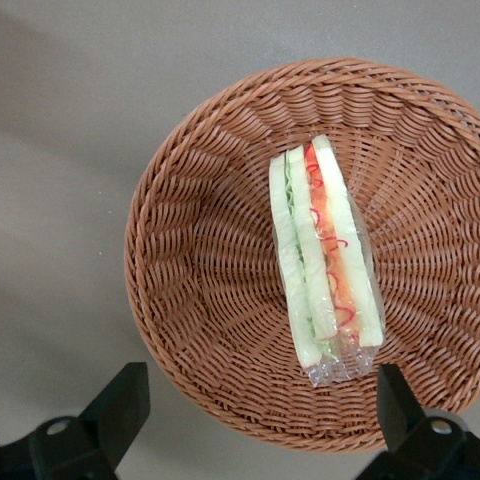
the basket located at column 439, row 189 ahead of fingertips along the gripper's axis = 14.6 centimetres
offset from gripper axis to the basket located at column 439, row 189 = right: 12.4 centimetres, up: 7.2 centimetres
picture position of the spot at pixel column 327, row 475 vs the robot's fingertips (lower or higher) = lower
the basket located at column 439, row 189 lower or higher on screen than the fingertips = higher
